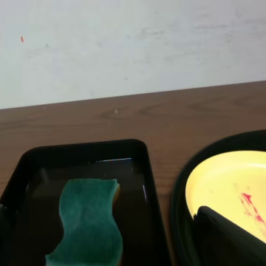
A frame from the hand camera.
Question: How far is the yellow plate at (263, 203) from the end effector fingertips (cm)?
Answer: 26.6

